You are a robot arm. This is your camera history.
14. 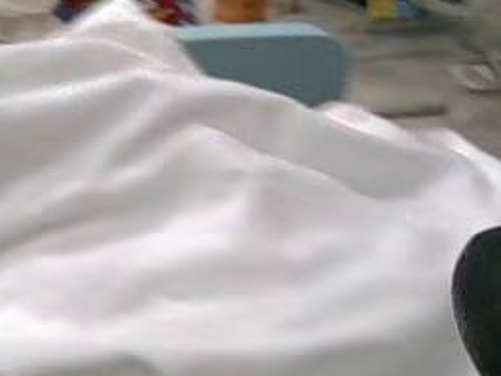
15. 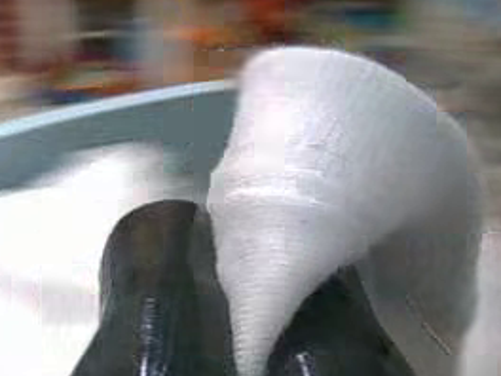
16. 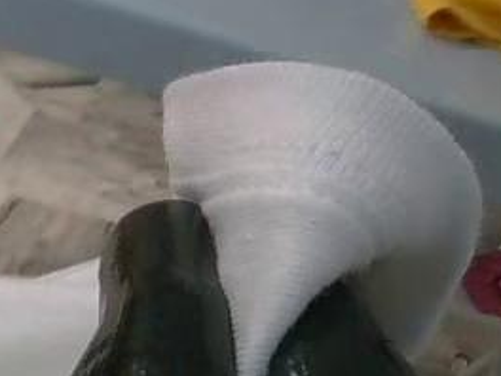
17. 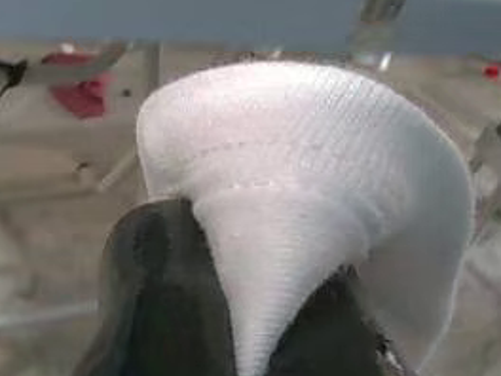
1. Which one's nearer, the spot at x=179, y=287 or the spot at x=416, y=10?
spot at x=179, y=287
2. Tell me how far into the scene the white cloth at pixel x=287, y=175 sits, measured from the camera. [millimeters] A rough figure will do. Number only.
77
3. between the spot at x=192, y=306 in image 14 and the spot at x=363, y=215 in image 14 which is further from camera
spot at x=363, y=215 in image 14
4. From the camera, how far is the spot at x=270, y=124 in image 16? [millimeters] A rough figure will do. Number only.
85
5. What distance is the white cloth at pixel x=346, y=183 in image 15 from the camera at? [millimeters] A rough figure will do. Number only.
81
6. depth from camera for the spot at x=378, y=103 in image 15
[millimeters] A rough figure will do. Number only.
89
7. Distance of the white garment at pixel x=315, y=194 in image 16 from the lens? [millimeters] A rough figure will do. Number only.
78
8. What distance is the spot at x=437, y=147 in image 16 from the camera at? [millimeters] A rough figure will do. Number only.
92
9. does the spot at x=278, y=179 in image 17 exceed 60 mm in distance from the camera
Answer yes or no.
Yes
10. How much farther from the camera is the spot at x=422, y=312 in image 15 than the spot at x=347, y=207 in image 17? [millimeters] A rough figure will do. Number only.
21
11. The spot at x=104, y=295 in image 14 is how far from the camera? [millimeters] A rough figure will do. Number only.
260
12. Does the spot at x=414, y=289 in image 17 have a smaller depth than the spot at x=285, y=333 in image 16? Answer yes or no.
No
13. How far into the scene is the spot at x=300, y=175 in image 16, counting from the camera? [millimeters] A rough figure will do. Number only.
80
